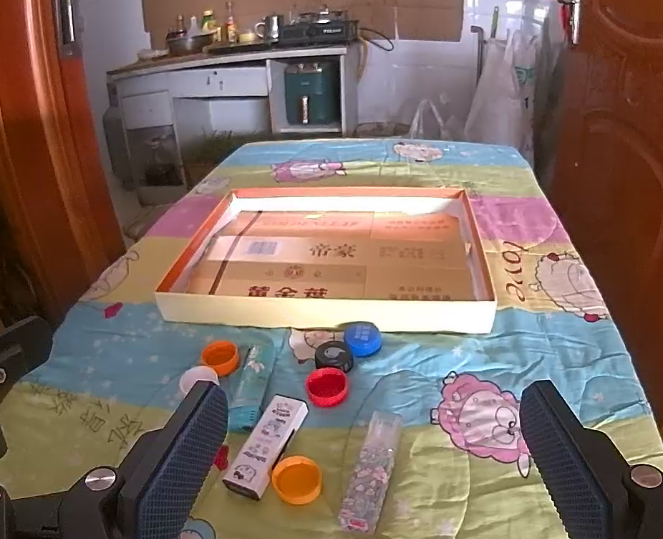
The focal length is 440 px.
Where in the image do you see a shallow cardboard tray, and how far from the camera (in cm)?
(313, 315), 36.6 cm

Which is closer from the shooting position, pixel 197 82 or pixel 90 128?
pixel 90 128

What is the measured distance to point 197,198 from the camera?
24.99 inches

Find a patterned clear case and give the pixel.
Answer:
(372,471)

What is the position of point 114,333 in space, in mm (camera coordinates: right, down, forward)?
(-208, 60, 383)

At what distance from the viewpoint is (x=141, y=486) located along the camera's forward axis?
2.91 inches

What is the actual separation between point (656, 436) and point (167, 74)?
84.38 inches

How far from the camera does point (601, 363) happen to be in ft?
1.011

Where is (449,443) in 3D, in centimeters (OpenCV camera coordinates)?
(7.6, 11.5, 26.8)

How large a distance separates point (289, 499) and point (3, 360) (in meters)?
0.180

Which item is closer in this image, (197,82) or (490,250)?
(490,250)

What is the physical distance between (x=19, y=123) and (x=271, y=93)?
161.6 centimetres

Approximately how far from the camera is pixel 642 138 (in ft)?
2.120

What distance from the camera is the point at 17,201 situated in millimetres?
353

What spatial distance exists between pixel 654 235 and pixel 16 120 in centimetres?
93.1

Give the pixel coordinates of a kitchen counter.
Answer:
[228, 59]

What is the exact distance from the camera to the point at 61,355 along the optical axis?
357 mm

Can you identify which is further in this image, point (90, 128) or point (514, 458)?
point (90, 128)

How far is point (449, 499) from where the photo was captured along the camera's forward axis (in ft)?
0.762

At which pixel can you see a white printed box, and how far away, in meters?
(266, 446), 0.267 meters

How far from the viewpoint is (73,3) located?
0.360m

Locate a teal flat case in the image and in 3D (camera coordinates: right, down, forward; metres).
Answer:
[245,385], at (-0.064, 0.085, 0.316)
